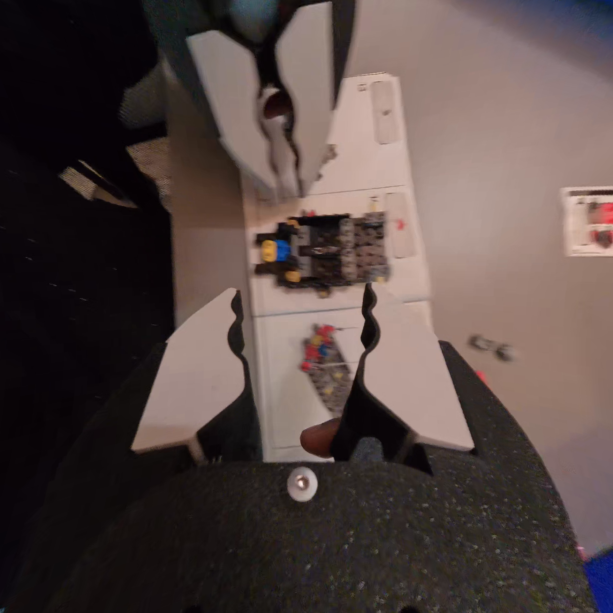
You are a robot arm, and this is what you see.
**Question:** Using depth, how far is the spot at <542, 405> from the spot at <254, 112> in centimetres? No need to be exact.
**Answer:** 26 cm

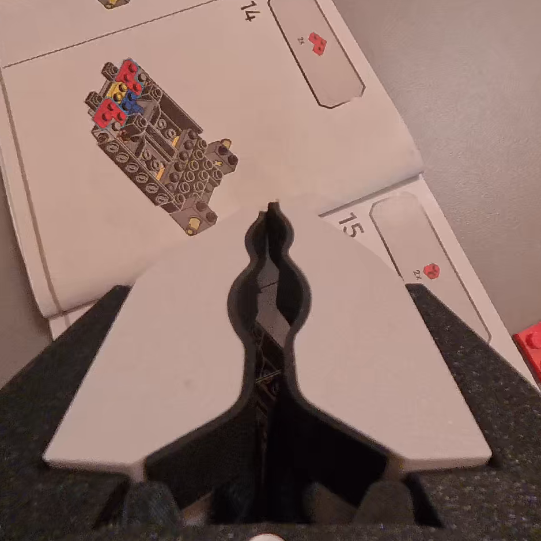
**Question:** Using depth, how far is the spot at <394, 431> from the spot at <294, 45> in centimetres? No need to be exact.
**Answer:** 14 cm

